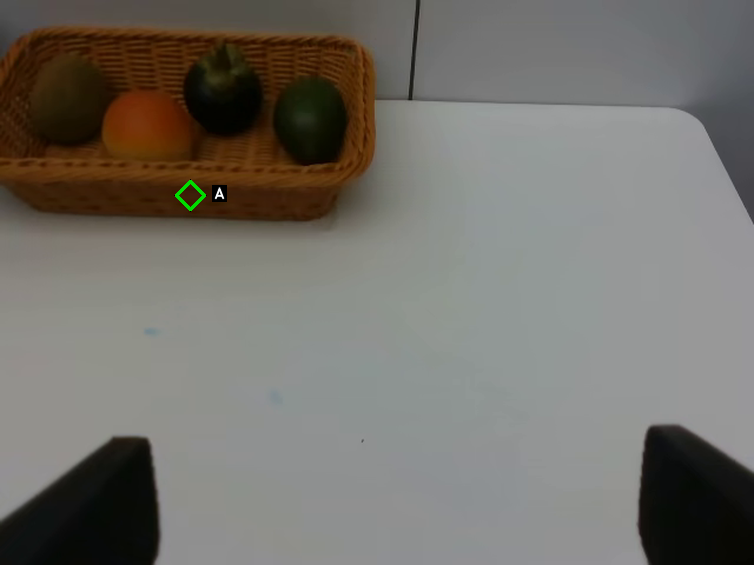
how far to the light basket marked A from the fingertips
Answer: Around 433 millimetres, I'd say.
